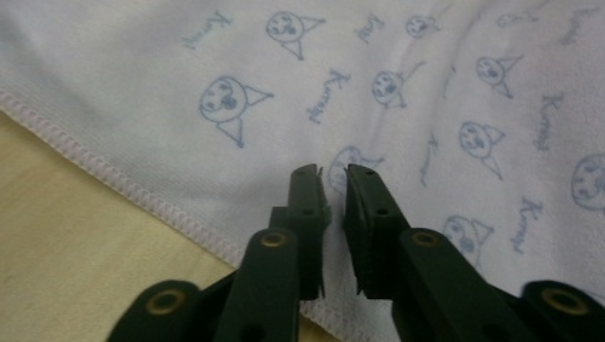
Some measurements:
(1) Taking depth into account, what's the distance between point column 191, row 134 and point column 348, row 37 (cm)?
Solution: Around 10.2 cm.
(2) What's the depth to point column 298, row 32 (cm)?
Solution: Around 16.0 cm.
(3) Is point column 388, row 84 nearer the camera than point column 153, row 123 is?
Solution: No.
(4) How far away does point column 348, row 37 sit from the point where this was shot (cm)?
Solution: Around 16.7 cm.
